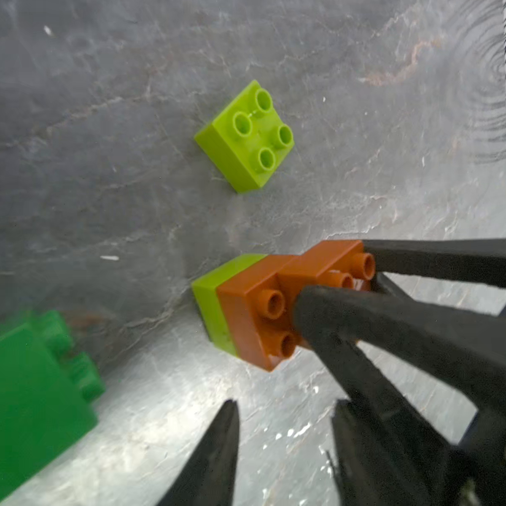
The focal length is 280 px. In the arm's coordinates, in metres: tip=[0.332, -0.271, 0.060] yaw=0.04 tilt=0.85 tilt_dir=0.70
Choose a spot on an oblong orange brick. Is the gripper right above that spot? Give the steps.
Oblong orange brick: pixel (248, 307)
Going straight down, the gripper lands at: (213, 370)
Offset right in the picture ≈ -0.008 m (measured parallel to the ground, though from here the point appears right of the landing spot)
Offset up in the picture ≈ 0.033 m
Picture right, in the arm's axes = (cos(yaw), sin(yaw)) = (cos(0.04), sin(0.04)) = (0.999, 0.040)
Picture up, in the arm's axes = (-sin(yaw), cos(yaw)) = (-0.040, 0.999)
Move = offset right × picture right + offset up × picture up = -0.008 × (0.999, 0.040) + 0.033 × (-0.040, 0.999) = (-0.009, 0.033) m
New position = tip + move = (0.332, -0.271) + (-0.009, 0.033) = (0.323, -0.238) m
Length of the move = √((-0.009)² + 0.033²) = 0.034 m
Lined up (within 0.02 m)? 0.034 ≥ 0.02, so no
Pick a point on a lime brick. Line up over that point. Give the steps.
Lime brick: pixel (210, 293)
Going straight down, the gripper lands at: (213, 370)
Offset right in the picture ≈ -0.011 m
Offset up in the picture ≈ 0.036 m
Picture right, in the arm's axes = (cos(yaw), sin(yaw)) = (cos(0.04), sin(0.04)) = (0.999, 0.040)
Picture up, in the arm's axes = (-sin(yaw), cos(yaw)) = (-0.040, 0.999)
Move = offset right × picture right + offset up × picture up = -0.011 × (0.999, 0.040) + 0.036 × (-0.040, 0.999) = (-0.012, 0.036) m
New position = tip + move = (0.332, -0.271) + (-0.012, 0.036) = (0.320, -0.235) m
Length of the move = √((-0.012)² + 0.036²) = 0.038 m
Lined up to begin with (within 0.02 m)? 0.038 ≥ 0.02, so no
